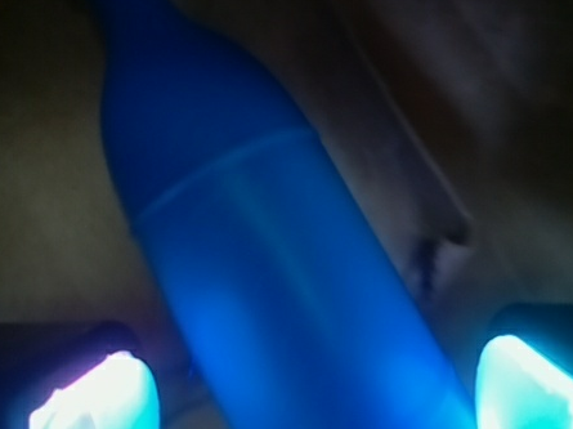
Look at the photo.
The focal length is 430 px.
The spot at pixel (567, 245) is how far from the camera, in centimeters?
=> About 8.8 cm from the camera.
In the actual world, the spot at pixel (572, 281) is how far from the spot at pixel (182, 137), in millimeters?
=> 86 mm or so.
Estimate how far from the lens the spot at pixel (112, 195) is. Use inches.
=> I'd say 3.4 in.
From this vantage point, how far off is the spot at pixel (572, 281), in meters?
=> The spot at pixel (572, 281) sits about 0.089 m away.
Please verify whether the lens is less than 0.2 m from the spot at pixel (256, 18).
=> Yes.
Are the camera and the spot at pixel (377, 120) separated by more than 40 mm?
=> Yes.
